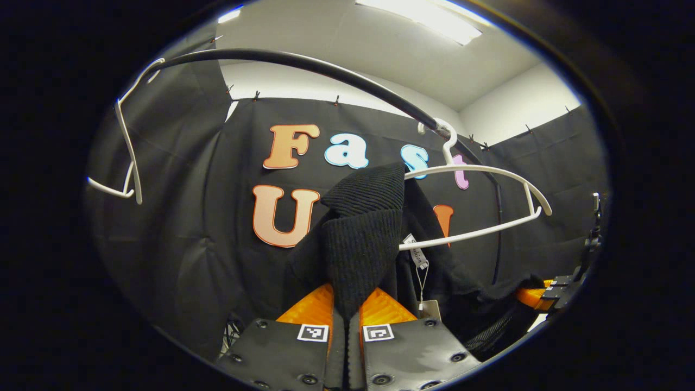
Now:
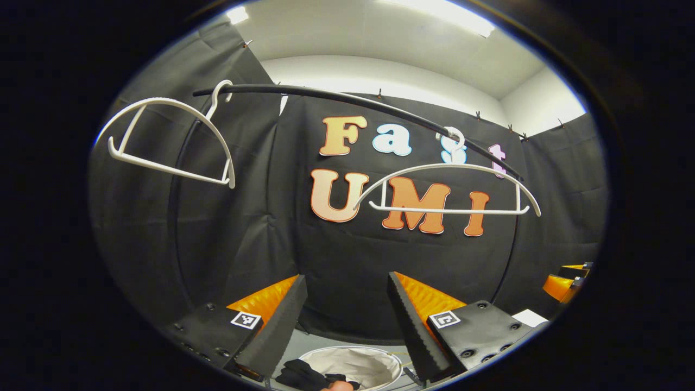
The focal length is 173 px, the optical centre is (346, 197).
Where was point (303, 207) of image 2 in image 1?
[245, 229]
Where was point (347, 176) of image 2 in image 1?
[294, 193]
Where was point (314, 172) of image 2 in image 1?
[256, 189]
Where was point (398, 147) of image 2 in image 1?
[353, 159]
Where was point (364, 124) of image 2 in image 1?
[316, 133]
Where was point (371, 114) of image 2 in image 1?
[324, 122]
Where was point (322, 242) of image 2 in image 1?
[269, 269]
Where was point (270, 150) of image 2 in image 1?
[211, 161]
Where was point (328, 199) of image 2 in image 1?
[272, 220]
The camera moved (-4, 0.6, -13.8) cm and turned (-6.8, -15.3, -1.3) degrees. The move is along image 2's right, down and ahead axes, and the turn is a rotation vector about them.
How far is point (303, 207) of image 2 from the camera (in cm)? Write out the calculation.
Match in image 1: (245, 229)
Lens distortion: too large to triangulate
Depth by eye ≈ 105.6 cm
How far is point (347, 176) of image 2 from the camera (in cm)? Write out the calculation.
Match in image 1: (294, 193)
Lens distortion: small
With the camera's turn undone = (294, 193) rotated by (6.8, 15.3, 1.3) degrees = (342, 172)
Disparity in x = 342 − 347 = -5 px, too small to triangulate
Depth by eye ≈ 101.0 cm
